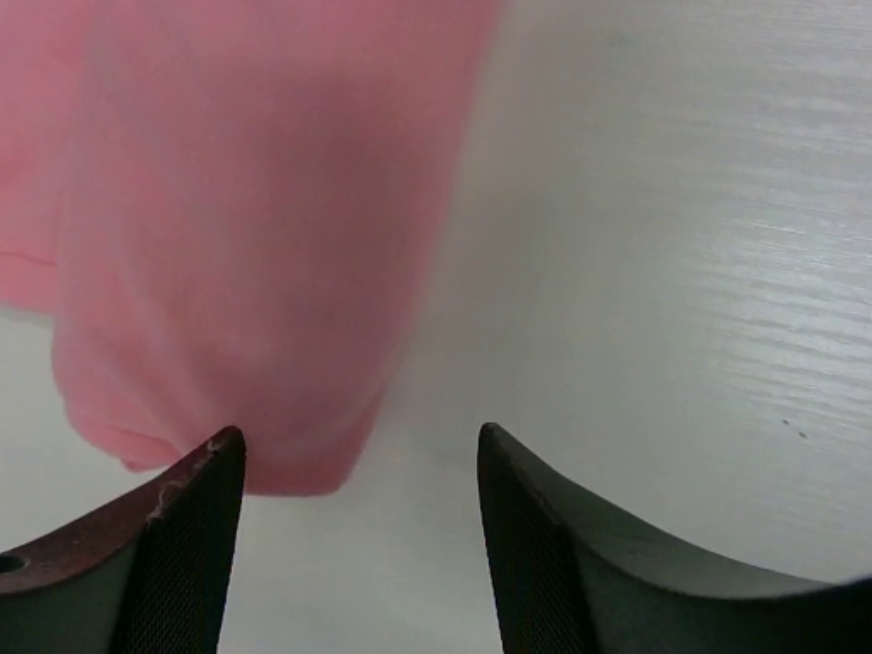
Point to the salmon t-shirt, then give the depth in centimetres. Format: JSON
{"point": [235, 201], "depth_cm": 13.6}

